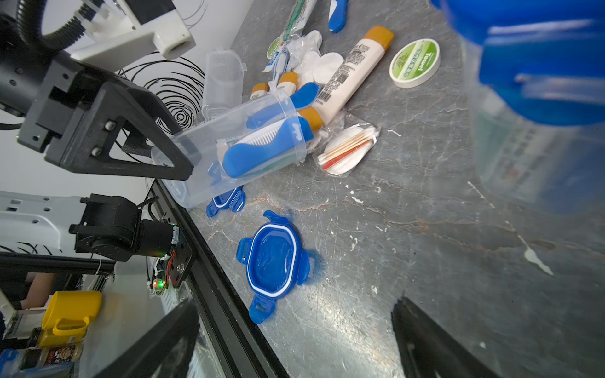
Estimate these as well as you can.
Relative to the end effector, the loose bottle seen at (355, 71) falls on the right.
Along the gripper's pointing direction, the toiletry kit seen at (262, 150) lies ahead of the fingertips by 0.137 meters.
For the fingers to line up with the toiletry kit seen at (262, 150), the hand should shift 0.035 meters left.
Depth-wise, along the approach, the loose bottle seen at (355, 71) lies in front of the fingers by 0.206 meters.
To aim directly at the toiletry kit seen at (262, 150), the end effector must shift, in its own camera frame, up.
